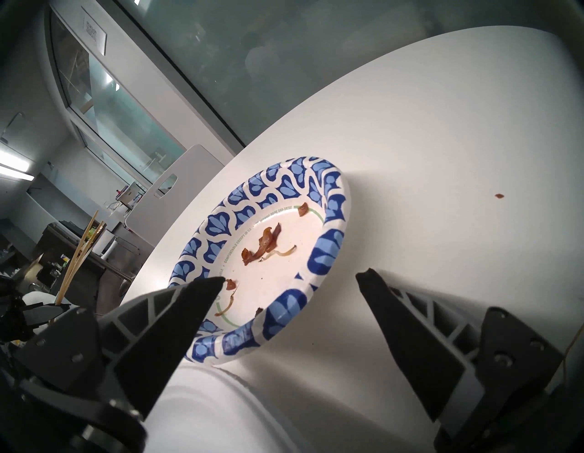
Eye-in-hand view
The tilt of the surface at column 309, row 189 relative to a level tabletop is 67 degrees.
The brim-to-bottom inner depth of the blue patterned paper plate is 4.2 cm.
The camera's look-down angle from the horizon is 35 degrees.
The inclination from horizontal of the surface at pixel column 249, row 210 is 66 degrees.
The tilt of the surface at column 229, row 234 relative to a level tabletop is 64 degrees.
